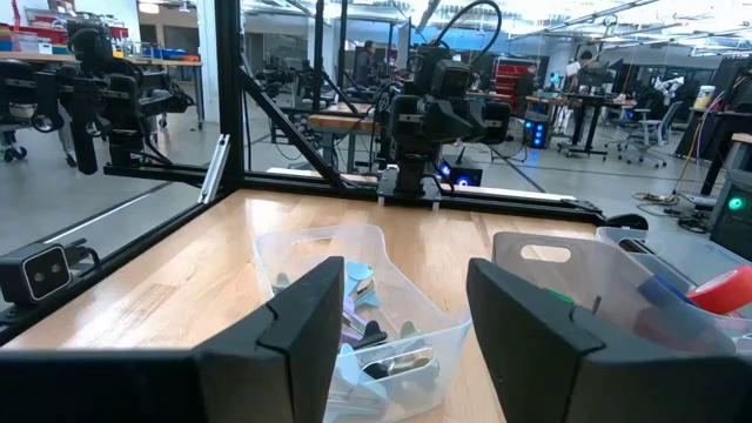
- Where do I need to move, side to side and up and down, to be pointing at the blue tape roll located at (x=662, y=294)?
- 0.253 m right; 0.136 m down
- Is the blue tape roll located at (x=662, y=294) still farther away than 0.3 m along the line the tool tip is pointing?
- nope
